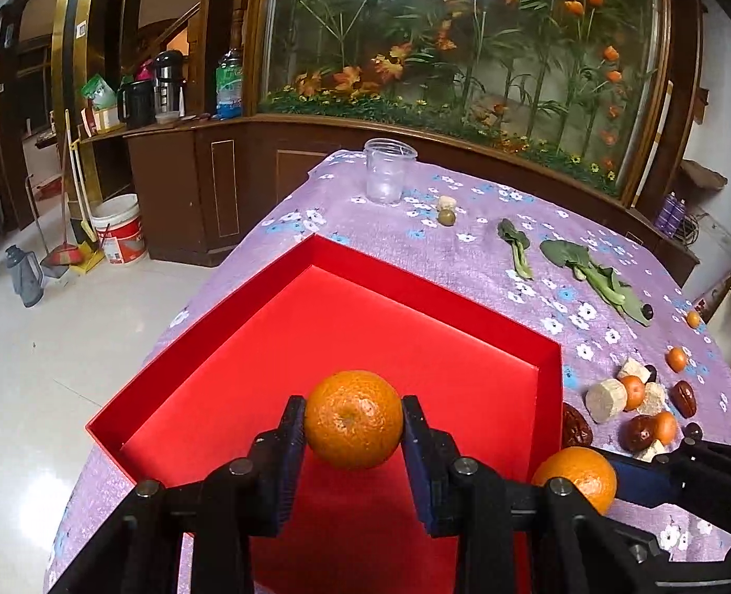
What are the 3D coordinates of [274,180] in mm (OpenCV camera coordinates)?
(-407, -536, 1365)

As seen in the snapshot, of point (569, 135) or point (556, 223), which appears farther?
point (569, 135)

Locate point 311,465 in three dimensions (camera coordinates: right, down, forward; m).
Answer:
(-0.029, 0.092, 0.157)

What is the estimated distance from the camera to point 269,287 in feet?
0.791

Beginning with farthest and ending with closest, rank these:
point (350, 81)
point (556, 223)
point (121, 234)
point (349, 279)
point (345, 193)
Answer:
point (121, 234) → point (350, 81) → point (556, 223) → point (345, 193) → point (349, 279)

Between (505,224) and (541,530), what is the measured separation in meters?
0.458

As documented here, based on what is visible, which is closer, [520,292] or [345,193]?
[520,292]

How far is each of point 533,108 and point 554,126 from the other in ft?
0.441

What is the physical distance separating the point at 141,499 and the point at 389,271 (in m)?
0.237

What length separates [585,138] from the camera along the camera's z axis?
3.643 feet

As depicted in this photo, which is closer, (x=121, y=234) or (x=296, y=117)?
(x=296, y=117)

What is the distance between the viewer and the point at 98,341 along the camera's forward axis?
104.1cm

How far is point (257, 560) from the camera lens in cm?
11.0

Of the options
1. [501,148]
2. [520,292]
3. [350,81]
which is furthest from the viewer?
[501,148]

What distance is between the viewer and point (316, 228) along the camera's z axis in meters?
0.371

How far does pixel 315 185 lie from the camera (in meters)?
0.475

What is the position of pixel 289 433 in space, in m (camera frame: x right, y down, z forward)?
(-0.024, 0.042, 0.092)

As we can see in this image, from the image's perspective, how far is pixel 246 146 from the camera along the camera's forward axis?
4.149 ft

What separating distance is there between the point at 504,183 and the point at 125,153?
6.833 ft

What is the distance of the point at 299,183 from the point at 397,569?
143.4 cm

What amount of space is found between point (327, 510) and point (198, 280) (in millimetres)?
1504

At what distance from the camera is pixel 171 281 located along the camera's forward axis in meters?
1.383

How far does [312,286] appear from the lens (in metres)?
0.274
